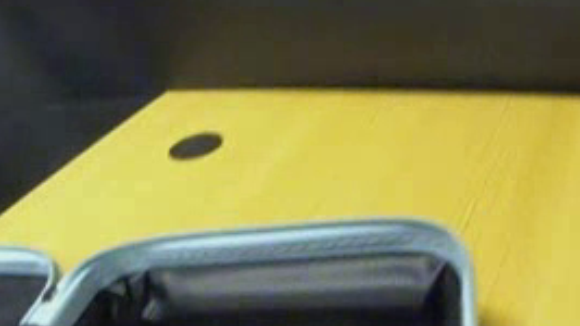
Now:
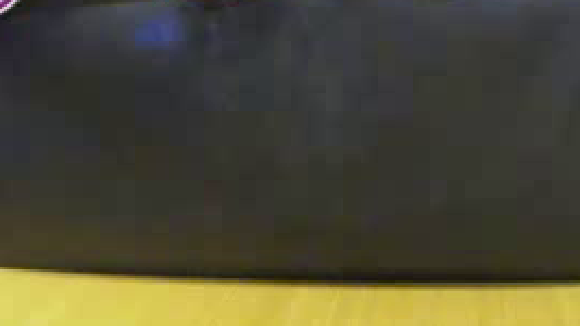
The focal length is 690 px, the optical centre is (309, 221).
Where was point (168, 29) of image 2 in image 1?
out of view
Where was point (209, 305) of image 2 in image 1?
[493, 126]
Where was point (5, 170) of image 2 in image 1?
out of view
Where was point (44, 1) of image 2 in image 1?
out of view
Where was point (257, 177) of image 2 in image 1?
out of view
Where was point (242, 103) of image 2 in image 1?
out of view
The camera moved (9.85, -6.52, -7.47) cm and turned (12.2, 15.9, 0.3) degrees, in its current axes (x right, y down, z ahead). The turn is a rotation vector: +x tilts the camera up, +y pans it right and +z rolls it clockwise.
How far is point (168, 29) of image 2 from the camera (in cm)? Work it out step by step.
In image 1: out of view, so can't triangulate
Depth by eye ≈ 63.6 cm
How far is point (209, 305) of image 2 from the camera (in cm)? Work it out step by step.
In image 1: (493, 126)
Lens distortion: too large to triangulate
Depth by eye ≈ 71.8 cm
